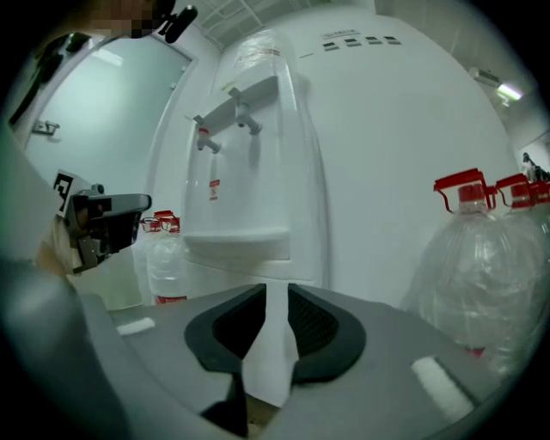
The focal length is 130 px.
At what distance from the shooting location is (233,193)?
238 mm

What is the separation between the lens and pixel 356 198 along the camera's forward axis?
356 millimetres

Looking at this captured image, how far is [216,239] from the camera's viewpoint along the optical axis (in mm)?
164

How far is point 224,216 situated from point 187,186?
133mm

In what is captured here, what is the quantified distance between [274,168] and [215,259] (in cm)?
18.2

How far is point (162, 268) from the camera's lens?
0.329 m

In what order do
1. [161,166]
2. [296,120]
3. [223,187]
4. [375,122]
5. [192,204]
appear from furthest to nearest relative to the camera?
[161,166]
[375,122]
[192,204]
[223,187]
[296,120]

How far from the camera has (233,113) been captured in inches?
10.06

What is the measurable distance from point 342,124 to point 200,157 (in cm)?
48.3

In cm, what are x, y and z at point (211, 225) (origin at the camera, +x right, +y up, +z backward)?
(-13.4, -1.4, -26.1)

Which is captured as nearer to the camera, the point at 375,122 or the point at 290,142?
the point at 290,142

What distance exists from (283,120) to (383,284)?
47.6cm

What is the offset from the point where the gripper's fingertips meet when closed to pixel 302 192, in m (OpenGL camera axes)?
(0.041, 0.085, -0.047)

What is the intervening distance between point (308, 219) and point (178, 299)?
0.470 meters

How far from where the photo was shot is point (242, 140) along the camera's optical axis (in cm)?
23.8

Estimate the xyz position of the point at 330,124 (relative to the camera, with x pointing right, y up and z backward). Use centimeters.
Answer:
(20.6, 35.3, -40.2)

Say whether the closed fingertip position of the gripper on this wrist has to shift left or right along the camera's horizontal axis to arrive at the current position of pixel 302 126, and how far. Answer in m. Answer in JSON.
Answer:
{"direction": "right", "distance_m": 0.047}

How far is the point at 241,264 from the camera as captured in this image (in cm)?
18.3

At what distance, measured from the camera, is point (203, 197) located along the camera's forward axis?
0.277 m

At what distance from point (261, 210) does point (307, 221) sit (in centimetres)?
8.4

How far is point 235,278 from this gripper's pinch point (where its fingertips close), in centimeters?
11.7

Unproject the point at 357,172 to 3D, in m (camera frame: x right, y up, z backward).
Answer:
(0.260, 0.147, -0.357)

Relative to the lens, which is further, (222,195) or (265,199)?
(222,195)

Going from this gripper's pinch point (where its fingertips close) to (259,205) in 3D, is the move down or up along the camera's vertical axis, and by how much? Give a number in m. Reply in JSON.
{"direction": "up", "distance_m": 0.074}

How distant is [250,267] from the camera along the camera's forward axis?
17.6 cm

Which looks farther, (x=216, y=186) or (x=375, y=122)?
(x=375, y=122)

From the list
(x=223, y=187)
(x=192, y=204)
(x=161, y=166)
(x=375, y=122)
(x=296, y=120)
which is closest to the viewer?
(x=296, y=120)
